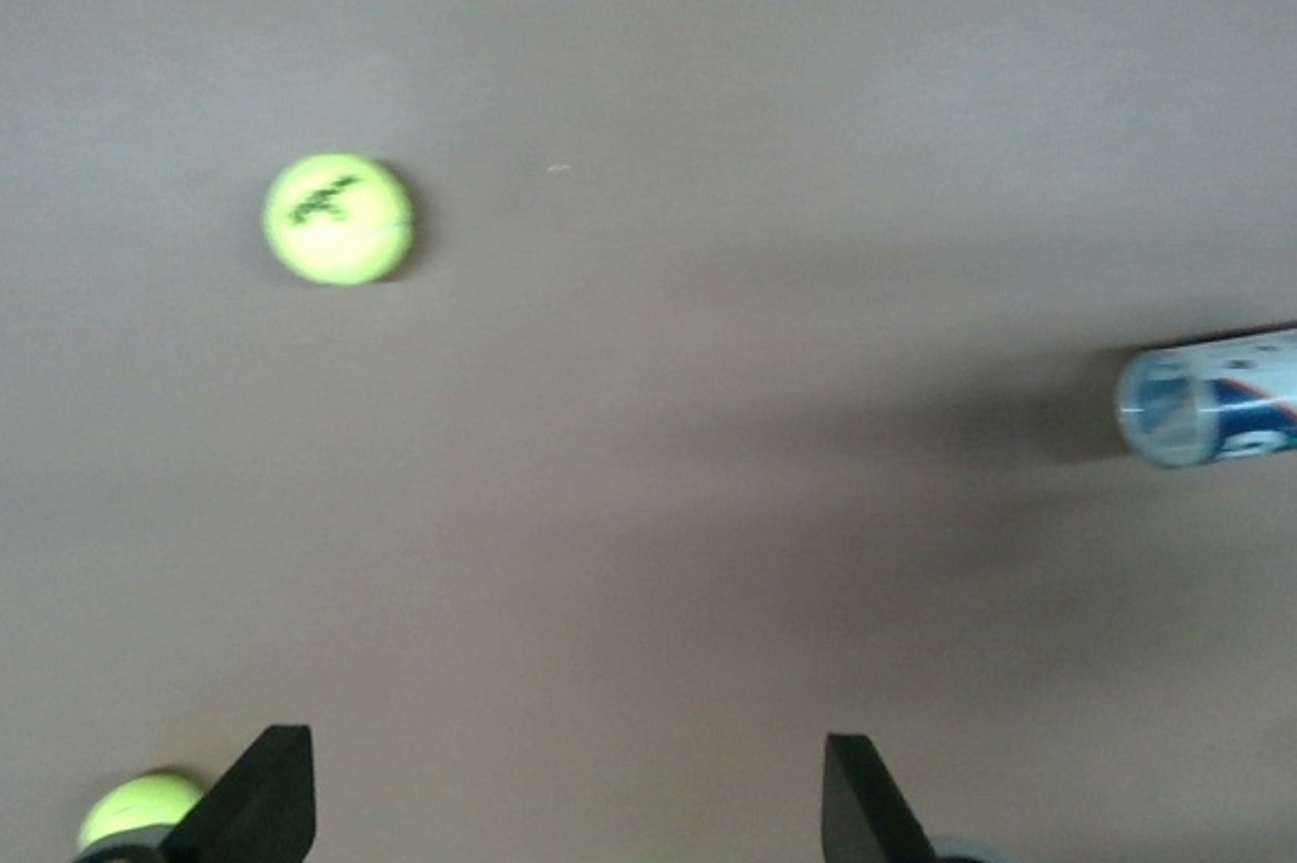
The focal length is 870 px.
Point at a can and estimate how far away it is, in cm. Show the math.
Position in the image: (1231, 399)
Endpoints: (1220, 341), (1238, 456)
Span in pixels = √((1238 - 1220)² + (456 - 341)²) = 116 px
Real span ≈ 6.9 cm
Depth = focal length · real span / span in pixels = 870 · 6.9 / 116 = 51.8 cm
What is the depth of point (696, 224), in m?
0.508
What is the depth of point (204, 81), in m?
0.468
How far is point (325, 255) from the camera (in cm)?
44.6
